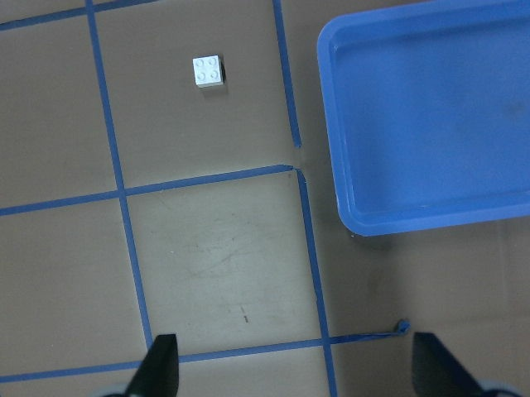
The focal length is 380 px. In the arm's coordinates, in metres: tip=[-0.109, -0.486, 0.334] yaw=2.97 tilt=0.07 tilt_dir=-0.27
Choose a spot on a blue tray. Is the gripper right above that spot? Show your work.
Blue tray: at (426, 80)
Going straight down, the gripper lands at: (294, 217)
Offset right in the image: about 0.164 m
Offset up in the image: about 0.173 m
Image right, in the arm's axes = (cos(yaw), sin(yaw)) = (cos(2.97), sin(2.97)) = (-0.985, 0.171)
Image up, in the arm's axes = (-sin(yaw), cos(yaw)) = (-0.171, -0.985)
Move = offset right * image right + offset up * image up = 0.164 * (-0.985, 0.171) + 0.173 * (-0.171, -0.985) = (-0.191, -0.142) m
Target = tip + move = (-0.109, -0.486) + (-0.191, -0.142) = (-0.300, -0.628) m
Distance to move = sqrt((-0.191)^2 + (-0.142)^2) = 0.238 m
Lined up (within 0.02 m)? 0.238 >= 0.02, so no
